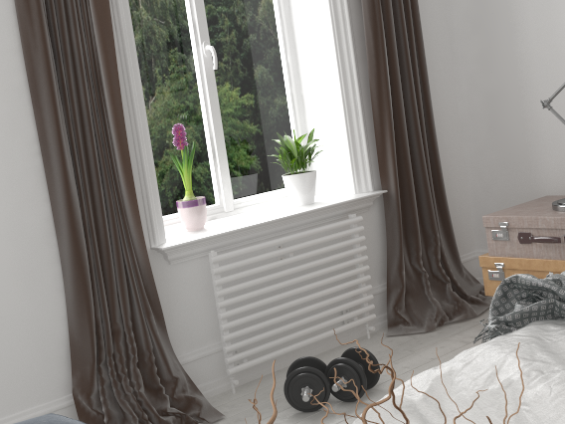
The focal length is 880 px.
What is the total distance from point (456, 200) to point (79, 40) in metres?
2.36

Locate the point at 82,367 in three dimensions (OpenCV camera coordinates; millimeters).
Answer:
(-748, 580, 3303)

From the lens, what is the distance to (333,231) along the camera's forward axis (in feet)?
13.8

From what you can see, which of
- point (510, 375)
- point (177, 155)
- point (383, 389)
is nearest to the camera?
point (510, 375)

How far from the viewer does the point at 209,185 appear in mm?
4179

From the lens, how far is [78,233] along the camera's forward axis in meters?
3.25

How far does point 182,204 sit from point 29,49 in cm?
98

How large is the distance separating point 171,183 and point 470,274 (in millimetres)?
1729

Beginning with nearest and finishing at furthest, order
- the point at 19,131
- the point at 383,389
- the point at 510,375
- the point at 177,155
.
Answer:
the point at 510,375 < the point at 19,131 < the point at 383,389 < the point at 177,155

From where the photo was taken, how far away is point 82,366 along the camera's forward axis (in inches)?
130

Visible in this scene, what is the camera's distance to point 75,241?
10.7 feet

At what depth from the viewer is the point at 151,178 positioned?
11.8ft

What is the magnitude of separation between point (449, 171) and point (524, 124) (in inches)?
18.9

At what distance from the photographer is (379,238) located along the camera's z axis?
4413mm

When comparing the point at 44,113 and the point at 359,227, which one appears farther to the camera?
the point at 359,227

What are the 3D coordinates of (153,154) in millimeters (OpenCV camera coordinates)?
(-583, -259, 3980)

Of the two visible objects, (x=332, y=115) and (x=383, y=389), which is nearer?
(x=383, y=389)

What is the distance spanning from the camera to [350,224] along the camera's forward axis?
4135 mm

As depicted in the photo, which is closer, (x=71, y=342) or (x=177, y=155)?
(x=71, y=342)

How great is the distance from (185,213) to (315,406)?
3.36 feet

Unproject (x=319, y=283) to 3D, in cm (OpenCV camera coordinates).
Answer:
(17, 32, 400)

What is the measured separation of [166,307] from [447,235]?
169cm

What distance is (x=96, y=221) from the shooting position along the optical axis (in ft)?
11.0
